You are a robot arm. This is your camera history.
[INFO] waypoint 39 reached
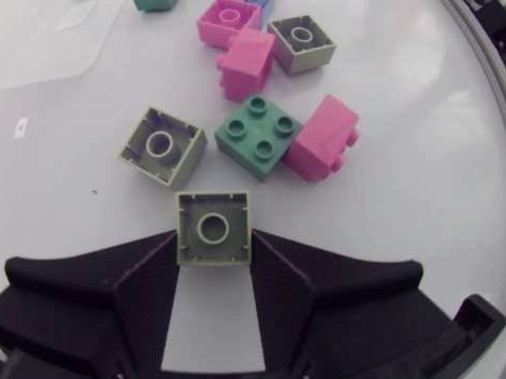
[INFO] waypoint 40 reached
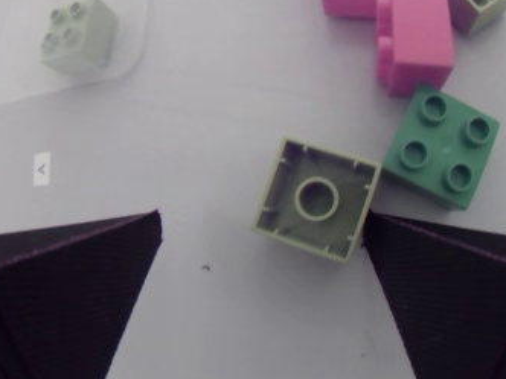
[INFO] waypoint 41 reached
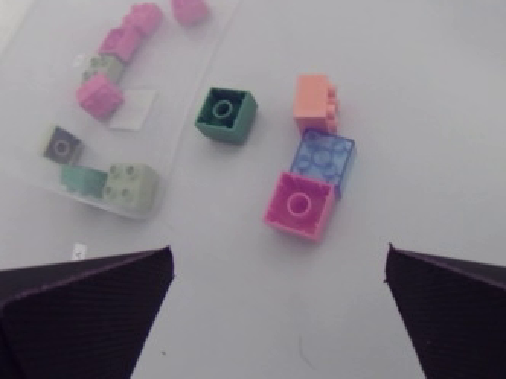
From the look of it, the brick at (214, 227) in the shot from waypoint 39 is 10.3 cm from the camera.
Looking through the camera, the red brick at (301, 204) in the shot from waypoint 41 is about 19.4 cm away.
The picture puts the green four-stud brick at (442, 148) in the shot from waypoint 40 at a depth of 9.4 cm.
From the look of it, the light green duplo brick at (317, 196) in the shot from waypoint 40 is 10.7 cm from the camera.
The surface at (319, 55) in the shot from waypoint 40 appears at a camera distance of 12.6 cm.
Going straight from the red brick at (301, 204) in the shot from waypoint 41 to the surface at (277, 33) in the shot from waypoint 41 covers 15.4 cm.
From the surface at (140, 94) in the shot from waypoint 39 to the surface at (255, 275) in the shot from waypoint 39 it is 12.5 cm.
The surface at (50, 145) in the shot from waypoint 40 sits 16.4 cm from the camera.
